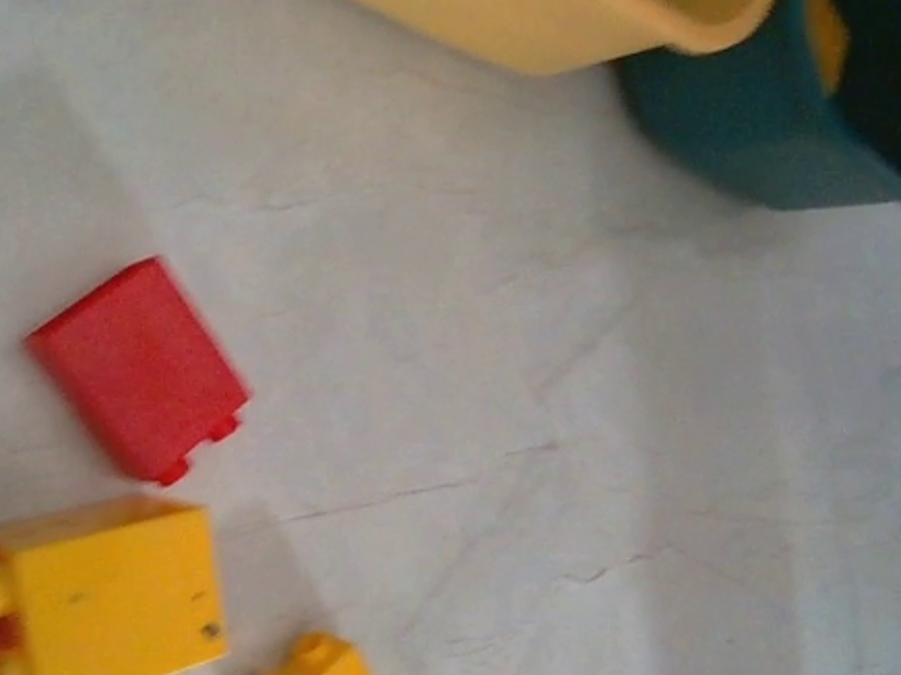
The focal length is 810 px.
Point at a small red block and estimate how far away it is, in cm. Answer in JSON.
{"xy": [133, 358], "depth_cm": 16.9}
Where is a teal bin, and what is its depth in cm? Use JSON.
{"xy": [742, 116], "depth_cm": 25.6}
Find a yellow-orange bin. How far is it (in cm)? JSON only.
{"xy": [527, 3], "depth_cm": 19.4}
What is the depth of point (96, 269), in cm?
17.9
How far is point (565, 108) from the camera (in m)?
0.272
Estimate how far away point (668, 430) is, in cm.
31.3
